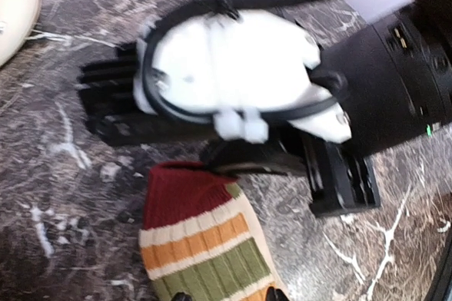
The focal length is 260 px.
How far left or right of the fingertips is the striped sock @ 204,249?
1.5 cm left
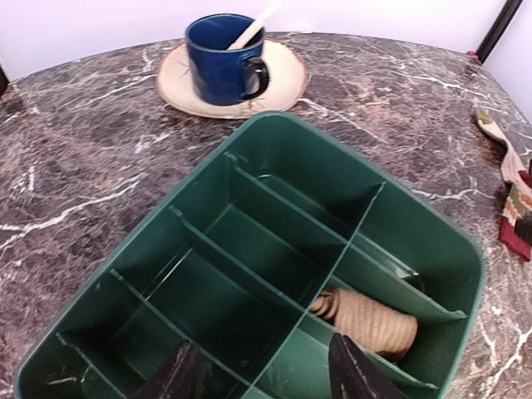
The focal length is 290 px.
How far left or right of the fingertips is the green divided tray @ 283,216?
1.8 cm right
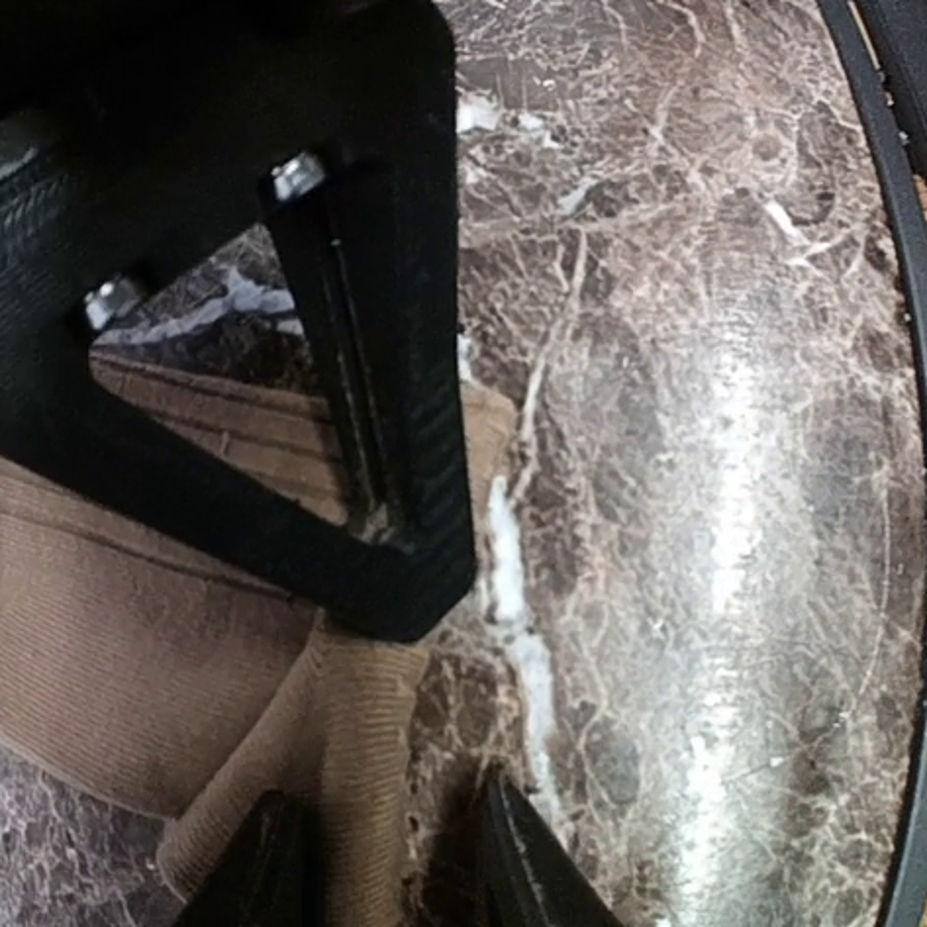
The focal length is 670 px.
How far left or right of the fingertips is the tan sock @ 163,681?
3.9 cm left
